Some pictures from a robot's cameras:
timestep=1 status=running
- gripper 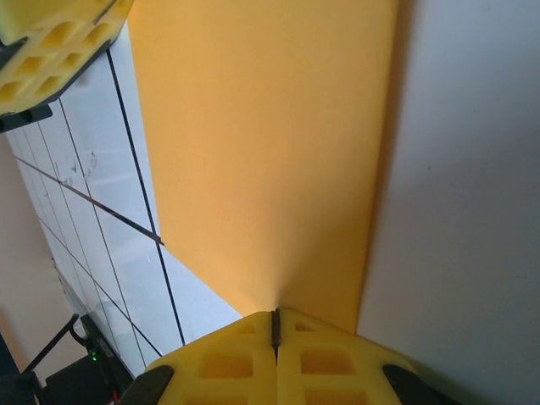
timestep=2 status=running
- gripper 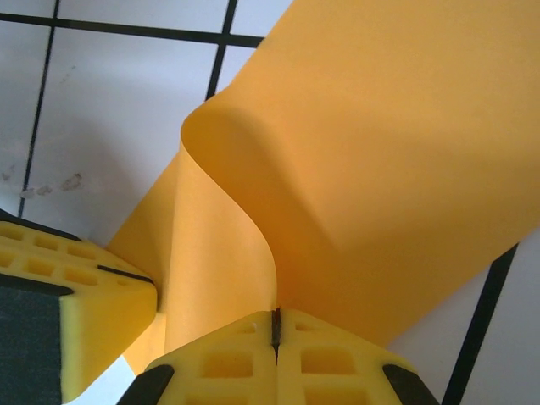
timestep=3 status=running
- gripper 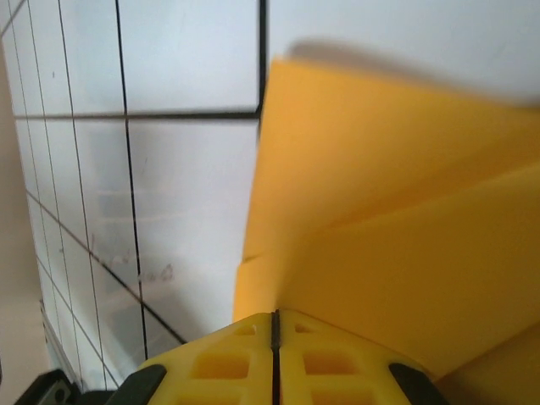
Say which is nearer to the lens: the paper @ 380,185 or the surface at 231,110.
the paper @ 380,185
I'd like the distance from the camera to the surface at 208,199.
0.119 m
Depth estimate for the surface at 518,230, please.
0.050 m
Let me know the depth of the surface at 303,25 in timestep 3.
0.077 m
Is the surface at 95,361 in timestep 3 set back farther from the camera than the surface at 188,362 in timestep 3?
yes
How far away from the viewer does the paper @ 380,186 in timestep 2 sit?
0.094 m
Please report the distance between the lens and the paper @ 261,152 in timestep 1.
0.077 m
